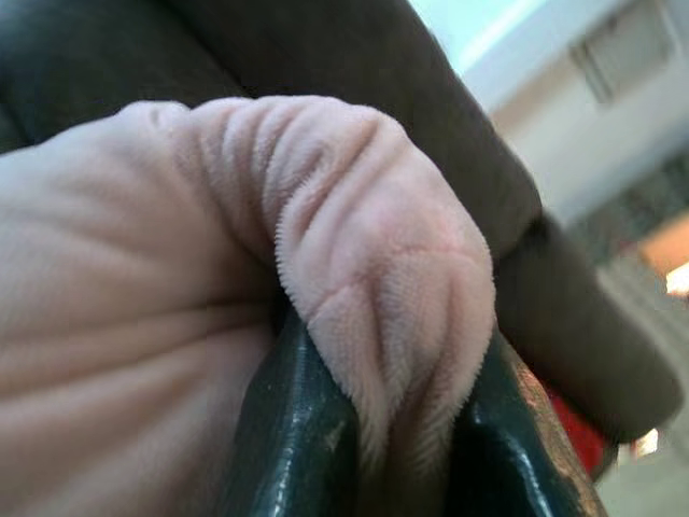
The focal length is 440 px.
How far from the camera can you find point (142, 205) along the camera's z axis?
3.43 inches

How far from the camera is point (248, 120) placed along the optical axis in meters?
0.088

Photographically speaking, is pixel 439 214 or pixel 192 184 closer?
pixel 439 214

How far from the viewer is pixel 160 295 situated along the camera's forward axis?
86mm

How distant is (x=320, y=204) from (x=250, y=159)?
23mm

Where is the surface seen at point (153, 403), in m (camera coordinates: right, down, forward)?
(-0.034, 0.026, 0.075)

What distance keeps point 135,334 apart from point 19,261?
0.072ft

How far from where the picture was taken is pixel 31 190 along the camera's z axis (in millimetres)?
81

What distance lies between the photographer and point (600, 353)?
88.8cm

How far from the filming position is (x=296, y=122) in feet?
0.267

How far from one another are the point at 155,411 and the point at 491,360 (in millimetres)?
57

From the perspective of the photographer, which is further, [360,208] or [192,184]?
[192,184]

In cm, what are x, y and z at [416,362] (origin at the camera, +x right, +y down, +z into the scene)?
(0.9, 1.4, 5.8)

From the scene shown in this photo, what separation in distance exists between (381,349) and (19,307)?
5.8 cm

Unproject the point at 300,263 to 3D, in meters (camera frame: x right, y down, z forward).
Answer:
(-0.008, 0.001, 0.067)

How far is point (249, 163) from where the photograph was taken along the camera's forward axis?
0.280 ft

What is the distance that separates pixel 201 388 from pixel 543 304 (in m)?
0.853

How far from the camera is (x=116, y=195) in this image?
0.086m

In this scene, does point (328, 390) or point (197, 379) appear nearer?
point (328, 390)

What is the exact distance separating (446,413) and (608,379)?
105.3 centimetres

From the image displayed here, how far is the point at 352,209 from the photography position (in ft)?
0.219
